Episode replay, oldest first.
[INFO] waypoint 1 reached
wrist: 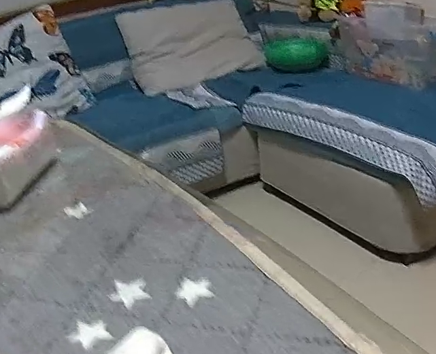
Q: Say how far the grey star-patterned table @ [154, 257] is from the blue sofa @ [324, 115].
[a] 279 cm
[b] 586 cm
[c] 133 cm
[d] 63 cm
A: [c]
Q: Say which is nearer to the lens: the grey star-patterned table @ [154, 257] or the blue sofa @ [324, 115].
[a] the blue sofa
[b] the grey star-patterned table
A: [b]
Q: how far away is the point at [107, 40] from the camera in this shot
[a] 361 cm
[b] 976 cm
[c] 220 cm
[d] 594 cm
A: [c]
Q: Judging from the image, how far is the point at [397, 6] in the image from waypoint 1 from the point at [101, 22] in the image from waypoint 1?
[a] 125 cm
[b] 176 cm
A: [a]
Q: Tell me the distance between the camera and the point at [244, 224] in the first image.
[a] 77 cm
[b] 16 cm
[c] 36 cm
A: [c]
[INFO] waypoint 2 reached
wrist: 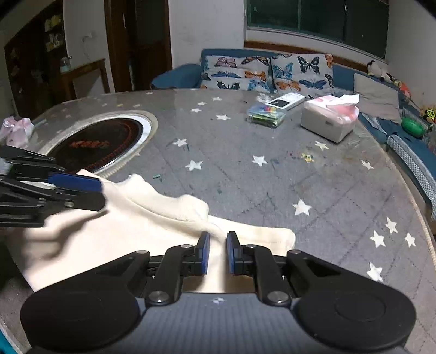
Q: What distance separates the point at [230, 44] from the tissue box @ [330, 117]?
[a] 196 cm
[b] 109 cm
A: [a]
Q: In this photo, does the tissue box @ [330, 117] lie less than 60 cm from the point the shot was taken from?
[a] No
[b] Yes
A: [b]
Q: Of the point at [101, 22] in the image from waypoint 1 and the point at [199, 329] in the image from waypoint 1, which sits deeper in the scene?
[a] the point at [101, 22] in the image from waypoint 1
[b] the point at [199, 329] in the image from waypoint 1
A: [a]
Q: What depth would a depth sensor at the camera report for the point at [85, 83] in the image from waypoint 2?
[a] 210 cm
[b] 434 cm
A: [a]
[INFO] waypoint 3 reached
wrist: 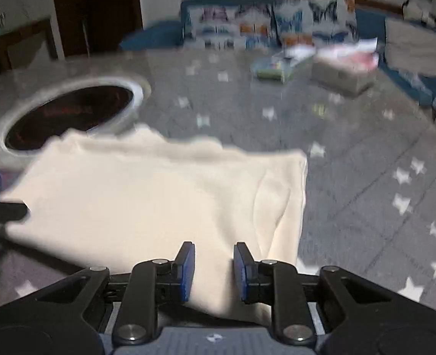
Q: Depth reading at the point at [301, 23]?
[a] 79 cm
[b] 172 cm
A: [b]
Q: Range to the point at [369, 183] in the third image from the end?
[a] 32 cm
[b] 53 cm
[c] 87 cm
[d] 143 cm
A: [d]
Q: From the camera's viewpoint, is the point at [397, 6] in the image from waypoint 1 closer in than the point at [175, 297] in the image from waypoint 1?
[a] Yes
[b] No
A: [b]
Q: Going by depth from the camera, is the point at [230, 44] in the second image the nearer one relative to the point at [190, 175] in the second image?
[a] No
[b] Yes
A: [a]
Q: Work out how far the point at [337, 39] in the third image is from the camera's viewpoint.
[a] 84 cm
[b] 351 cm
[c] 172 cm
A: [c]
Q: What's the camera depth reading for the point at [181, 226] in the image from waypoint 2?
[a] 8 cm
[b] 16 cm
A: [b]
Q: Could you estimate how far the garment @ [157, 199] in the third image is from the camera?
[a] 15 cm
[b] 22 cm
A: [b]
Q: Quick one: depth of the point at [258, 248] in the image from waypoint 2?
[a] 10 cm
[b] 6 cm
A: [a]
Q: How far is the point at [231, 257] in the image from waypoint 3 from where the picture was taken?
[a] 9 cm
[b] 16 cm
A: [b]
